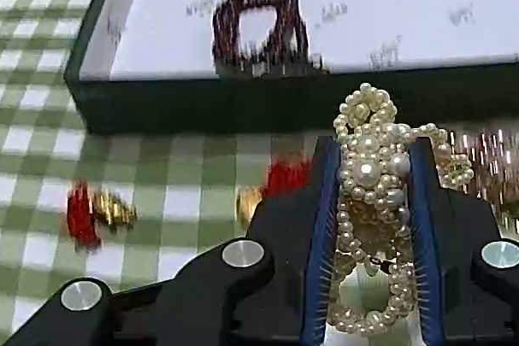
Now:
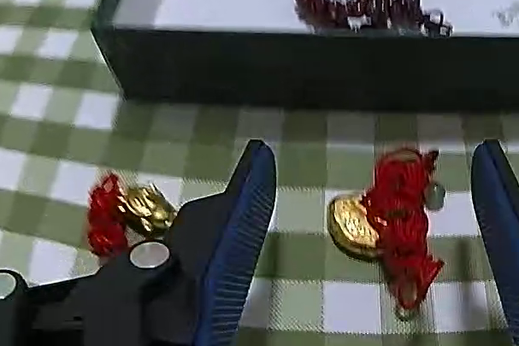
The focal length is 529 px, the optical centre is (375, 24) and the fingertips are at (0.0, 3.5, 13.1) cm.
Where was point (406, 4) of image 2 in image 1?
[296, 54]
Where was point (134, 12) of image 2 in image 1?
[94, 68]
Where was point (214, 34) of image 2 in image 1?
[154, 82]
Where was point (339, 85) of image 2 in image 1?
[245, 114]
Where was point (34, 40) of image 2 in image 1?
[15, 95]
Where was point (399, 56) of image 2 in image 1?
[292, 91]
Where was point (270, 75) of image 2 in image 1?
[195, 110]
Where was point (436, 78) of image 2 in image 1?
[318, 104]
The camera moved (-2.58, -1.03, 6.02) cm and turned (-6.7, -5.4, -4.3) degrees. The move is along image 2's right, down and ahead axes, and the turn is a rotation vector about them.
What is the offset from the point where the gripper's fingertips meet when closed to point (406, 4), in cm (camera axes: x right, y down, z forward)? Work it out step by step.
Match in image 1: (296, 54)
Lens distortion: small
With the camera's turn undone = (296, 54) rotated by (6.7, 5.4, 4.3) degrees = (347, -12)
Parallax in x = 347 - 406 = -59 px
Pixels from centre = 347 - 375 = -28 px
Depth = (focal length * move right - pixels from centre * move ahead) / parallax = (529 * (-2.58) - (-28) * 6.02) / (-59) = (-1364.82 - (-168.56)) / (-59) = -1196.26 / (-59) = 20.3 cm
Right of the camera = (x - centre x) * depth / focal length = (406 - 375) * 20.3 / 529 = 1.2 cm
Down from the camera = (y - centre y) * depth / focal length = (4 - 24) * 20.3 / 529 = -0.8 cm
Offset = (right, down, depth) - fingertips = (1.2, -0.8, 20.3) - (0.0, 3.5, 13.1) = (1.2, -4.3, 7.2) cm
Between the fingers? no
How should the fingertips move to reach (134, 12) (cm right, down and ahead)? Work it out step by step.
Match in image 1: (94, 68)
Lens distortion: too large to triangulate
Depth by eye: about 16.9 cm
Right of the camera: about -8.3 cm
Down from the camera: about -0.4 cm
Offset = (right, down, depth) - fingertips = (-8.3, -0.4, 16.9) - (0.0, 3.5, 13.1) = (-8.3, -3.9, 3.8) cm
Between the fingers? no
